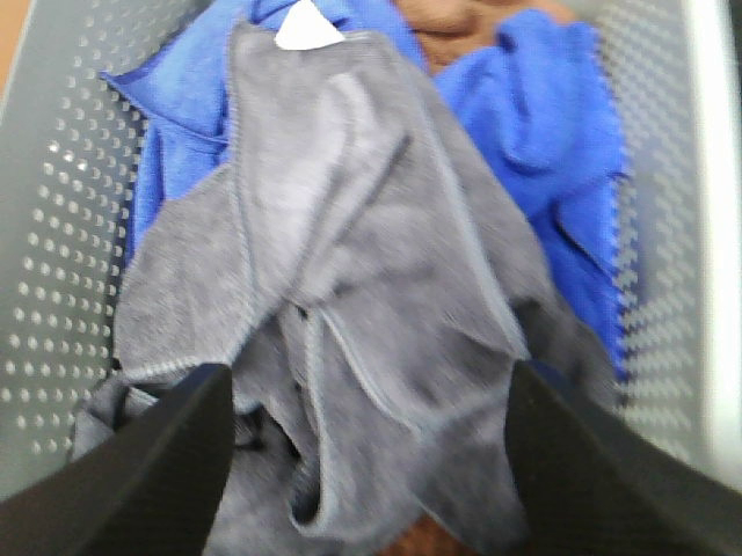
What depth does the camera see the blue cloth @ x=531, y=99 at? (Unit: m) Leave out the unit.
=> 0.28
teleop check: sideways distance from claw to the blue cloth @ x=531, y=99? (Unit: m)
=> 0.08 to the right
how far to the grey perforated plastic basket @ x=71, y=133 from gripper tips in each direction
(Unit: m)
=> 0.13 to the left, 0.03 up, 0.16 forward
